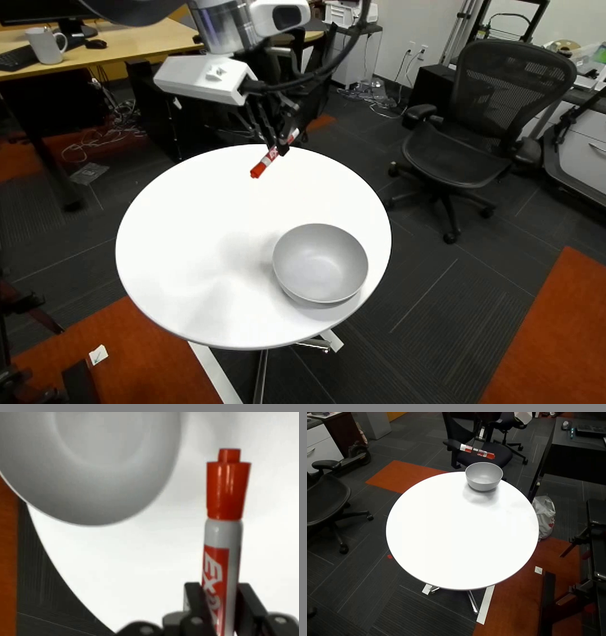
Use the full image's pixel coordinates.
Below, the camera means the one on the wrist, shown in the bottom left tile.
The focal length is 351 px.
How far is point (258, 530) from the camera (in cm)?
38.4
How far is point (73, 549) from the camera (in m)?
0.44
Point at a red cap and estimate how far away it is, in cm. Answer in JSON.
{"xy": [227, 490], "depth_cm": 14.3}
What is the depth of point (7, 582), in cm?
144.5
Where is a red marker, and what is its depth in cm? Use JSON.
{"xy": [222, 537], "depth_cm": 14.9}
